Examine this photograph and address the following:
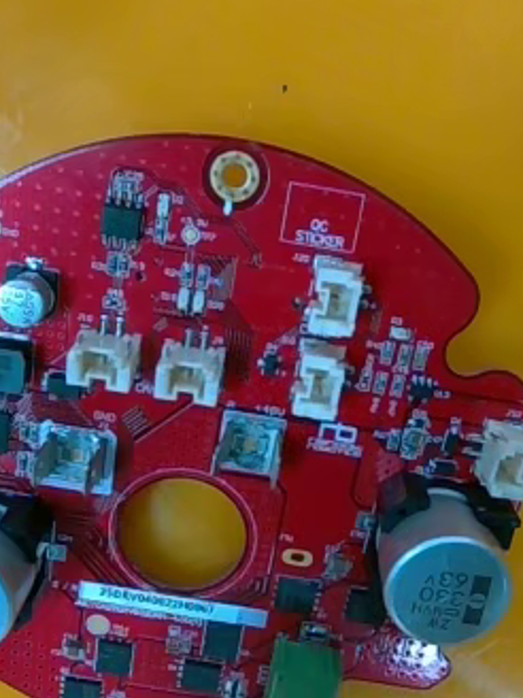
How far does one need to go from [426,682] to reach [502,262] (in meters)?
0.063

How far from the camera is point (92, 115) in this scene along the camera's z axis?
0.118 metres

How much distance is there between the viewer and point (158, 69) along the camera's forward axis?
0.118 metres

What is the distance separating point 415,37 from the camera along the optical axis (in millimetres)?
117

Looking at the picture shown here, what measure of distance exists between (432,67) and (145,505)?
7.2 cm

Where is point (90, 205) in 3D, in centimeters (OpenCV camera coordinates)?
(-2.1, -1.8, 10.5)

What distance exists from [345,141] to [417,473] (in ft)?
0.153

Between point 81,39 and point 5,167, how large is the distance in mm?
20

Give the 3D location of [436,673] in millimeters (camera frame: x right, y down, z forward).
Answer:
(26, 49, 122)

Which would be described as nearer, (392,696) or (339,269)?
(339,269)

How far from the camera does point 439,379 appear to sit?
0.110 meters

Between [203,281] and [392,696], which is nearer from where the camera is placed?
[203,281]

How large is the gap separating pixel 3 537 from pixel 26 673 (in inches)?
1.20

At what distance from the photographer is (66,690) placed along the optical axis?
0.124m

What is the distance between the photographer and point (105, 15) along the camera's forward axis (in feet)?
0.383

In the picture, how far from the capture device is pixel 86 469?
4.44 inches

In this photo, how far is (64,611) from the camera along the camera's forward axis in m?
0.121

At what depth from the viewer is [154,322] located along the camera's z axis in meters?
0.109

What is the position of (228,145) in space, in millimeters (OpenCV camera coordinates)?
(-4, -24, 103)

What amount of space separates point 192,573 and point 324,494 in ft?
0.077

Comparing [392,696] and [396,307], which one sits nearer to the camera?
[396,307]
